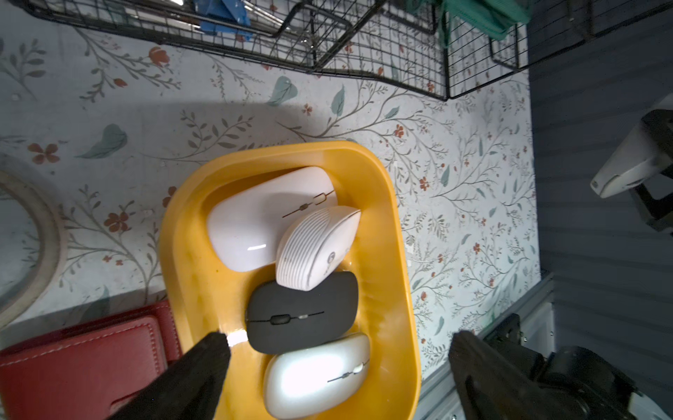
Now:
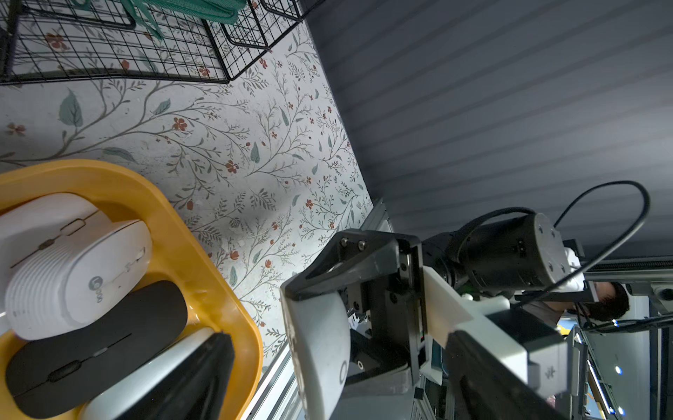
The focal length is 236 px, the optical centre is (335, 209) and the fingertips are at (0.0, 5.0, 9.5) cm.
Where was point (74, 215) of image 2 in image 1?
[322, 189]
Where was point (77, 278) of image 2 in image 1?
[326, 247]
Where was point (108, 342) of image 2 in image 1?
[309, 311]
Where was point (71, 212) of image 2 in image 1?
[321, 186]
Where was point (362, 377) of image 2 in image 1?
out of view
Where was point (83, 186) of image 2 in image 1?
[336, 167]
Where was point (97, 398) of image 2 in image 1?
[285, 355]
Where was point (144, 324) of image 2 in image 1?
[332, 308]
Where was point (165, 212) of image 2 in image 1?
[391, 212]
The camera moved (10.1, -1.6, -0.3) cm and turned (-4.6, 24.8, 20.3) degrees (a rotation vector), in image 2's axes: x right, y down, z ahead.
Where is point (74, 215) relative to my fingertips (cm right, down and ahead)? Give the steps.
Same point in image 1: (322, 189)
Lens distortion: small
With the camera's turn undone = (322, 189) rotated by (4.6, -24.8, -20.3) degrees = (200, 192)
Shift in x = 200 - 74 = 126 px
Pixels from centre = 200 - 335 = -135 px
Depth = (focal length * move right - pixels from centre * move ahead) / shift = (236 * 10.1 - (-135) * (-0.3)) / 126 = (2383.6 - 40.5) / 126 = 2343.1 / 126 = 18.6 cm
Right of the camera = (x - centre x) * depth / focal length = (74 - 335) * 18.6 / 236 = -20.6 cm
Down from the camera = (y - centre y) * depth / focal length = (215 - 209) * 18.6 / 236 = 0.5 cm
From the fingertips = (right, down, depth) - fingertips = (-20.6, 0.5, 18.6) - (0.0, 5.0, 9.5) = (-20.6, -4.5, 9.1) cm
Between the fingers? no
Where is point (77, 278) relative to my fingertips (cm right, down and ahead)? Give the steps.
Same point in image 1: (326, 247)
Lens distortion: small
With the camera's turn undone = (326, 247) rotated by (4.6, -24.8, -20.3) degrees = (231, 251)
Shift in x = 231 - 77 = 154 px
Pixels from centre = 231 - 335 = -104 px
Depth = (focal length * move right - pixels from centre * move ahead) / shift = (236 * 10.1 - (-104) * (-0.3)) / 154 = (2383.6 - 31.2) / 154 = 2352.4 / 154 = 15.3 cm
Right of the camera ~ -16.8 cm
Down from the camera ~ 4.2 cm
From the fingertips = (right, down, depth) - fingertips = (-16.8, 4.2, 15.3) - (0.0, 5.0, 9.5) = (-16.8, -0.8, 5.8) cm
Between the fingers? no
